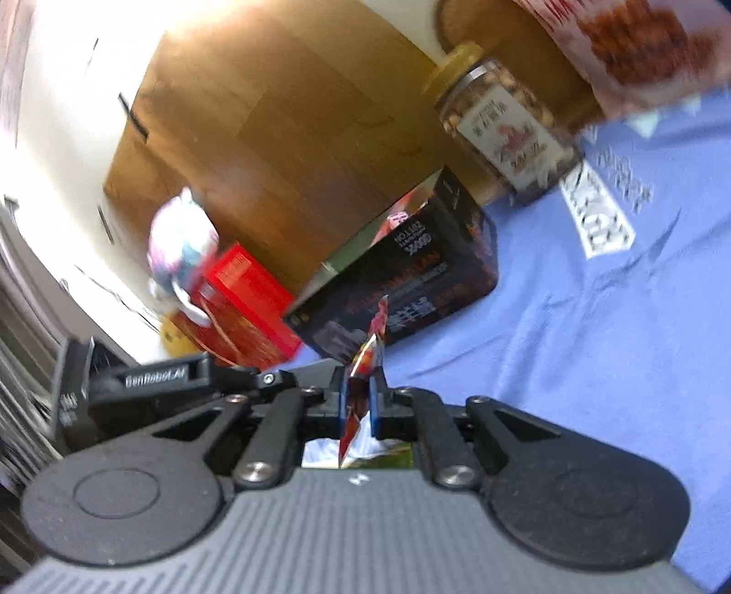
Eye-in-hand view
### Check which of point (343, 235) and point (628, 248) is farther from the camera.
point (343, 235)

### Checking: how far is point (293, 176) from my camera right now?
around 0.458 m

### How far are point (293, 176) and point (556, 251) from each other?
around 0.372 m

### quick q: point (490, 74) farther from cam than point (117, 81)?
no

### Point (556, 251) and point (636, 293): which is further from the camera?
point (556, 251)

